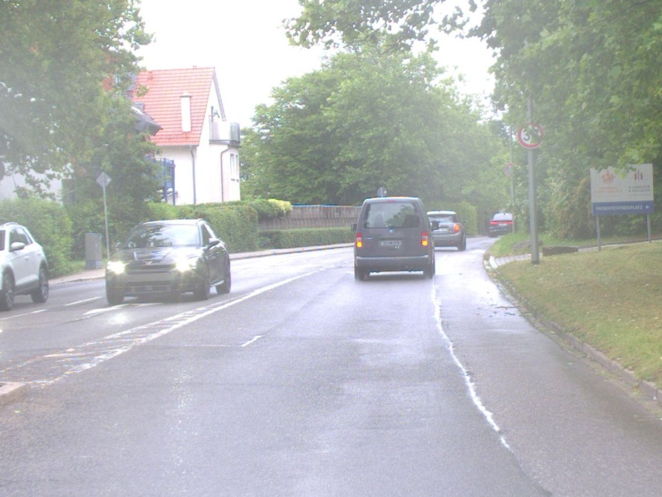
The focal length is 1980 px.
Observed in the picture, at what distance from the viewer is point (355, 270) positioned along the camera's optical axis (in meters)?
43.4

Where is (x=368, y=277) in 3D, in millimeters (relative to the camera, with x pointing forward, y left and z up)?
(43430, -813, -621)

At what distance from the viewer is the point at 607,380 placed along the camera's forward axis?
699 inches

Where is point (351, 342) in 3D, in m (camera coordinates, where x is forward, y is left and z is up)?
(23.06, -0.24, -1.09)

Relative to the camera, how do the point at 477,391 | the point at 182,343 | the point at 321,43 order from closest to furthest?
1. the point at 477,391
2. the point at 182,343
3. the point at 321,43

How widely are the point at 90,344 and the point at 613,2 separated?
7.21m

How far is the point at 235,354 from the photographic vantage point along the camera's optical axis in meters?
21.0

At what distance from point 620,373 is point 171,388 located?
4169 mm

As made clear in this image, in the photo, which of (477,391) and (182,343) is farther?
(182,343)

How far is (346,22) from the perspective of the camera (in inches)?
1113

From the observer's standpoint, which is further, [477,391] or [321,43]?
[321,43]

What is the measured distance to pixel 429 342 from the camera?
23099mm

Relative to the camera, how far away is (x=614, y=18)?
26.1m

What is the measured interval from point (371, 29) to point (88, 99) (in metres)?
13.6

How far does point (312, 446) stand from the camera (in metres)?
12.8

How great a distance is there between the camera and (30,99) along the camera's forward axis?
150 feet

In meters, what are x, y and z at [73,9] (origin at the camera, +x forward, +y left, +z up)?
(38.11, 4.93, 4.55)

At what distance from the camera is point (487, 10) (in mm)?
28985

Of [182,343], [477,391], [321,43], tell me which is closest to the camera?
[477,391]

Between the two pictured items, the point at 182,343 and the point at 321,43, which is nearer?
the point at 182,343

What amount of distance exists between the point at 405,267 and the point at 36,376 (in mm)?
25321

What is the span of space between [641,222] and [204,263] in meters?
24.6

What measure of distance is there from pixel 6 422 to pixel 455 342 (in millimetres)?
9590
